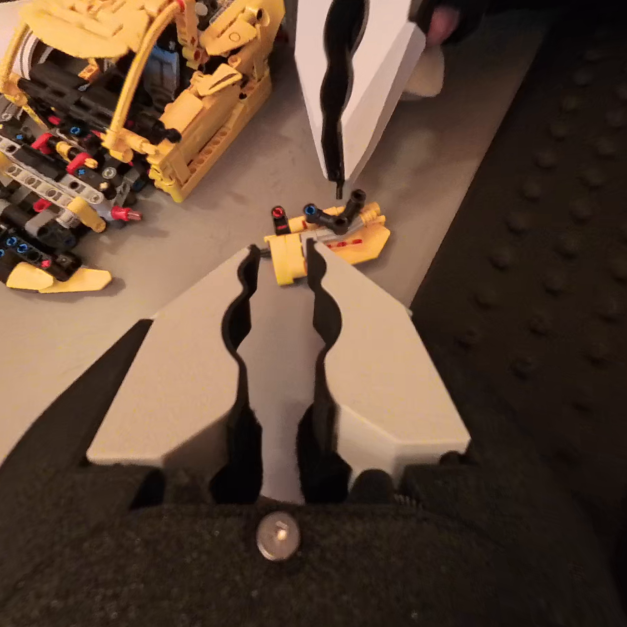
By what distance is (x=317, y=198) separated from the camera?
208 mm

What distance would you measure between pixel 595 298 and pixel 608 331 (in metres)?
0.015

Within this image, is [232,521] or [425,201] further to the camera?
[425,201]

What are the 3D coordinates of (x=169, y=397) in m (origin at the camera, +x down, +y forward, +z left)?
(0.017, 0.074, 0.029)

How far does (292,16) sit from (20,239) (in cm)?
17.4

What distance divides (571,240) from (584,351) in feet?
0.175

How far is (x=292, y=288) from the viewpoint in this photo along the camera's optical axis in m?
0.192

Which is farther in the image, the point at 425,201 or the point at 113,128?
the point at 425,201

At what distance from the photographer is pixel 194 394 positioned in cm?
7.4

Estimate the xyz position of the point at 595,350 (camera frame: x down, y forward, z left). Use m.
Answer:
(0.014, 0.165, -0.118)

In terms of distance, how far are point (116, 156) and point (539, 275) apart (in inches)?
8.26

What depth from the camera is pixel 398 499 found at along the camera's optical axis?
0.218ft

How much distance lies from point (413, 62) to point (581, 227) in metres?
0.113

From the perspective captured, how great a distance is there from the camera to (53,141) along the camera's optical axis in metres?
0.185

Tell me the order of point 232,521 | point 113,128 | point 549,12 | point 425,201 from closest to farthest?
point 232,521 → point 113,128 → point 425,201 → point 549,12

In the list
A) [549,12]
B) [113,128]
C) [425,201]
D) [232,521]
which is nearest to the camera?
[232,521]

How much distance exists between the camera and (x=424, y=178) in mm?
212

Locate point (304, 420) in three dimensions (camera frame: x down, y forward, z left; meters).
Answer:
(0.048, 0.172, 0.005)

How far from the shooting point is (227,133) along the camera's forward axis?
0.211 metres

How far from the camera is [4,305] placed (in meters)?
0.185

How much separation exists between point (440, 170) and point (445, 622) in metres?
0.214

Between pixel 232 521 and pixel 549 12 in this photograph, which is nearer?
pixel 232 521

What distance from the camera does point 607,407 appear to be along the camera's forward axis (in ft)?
0.521
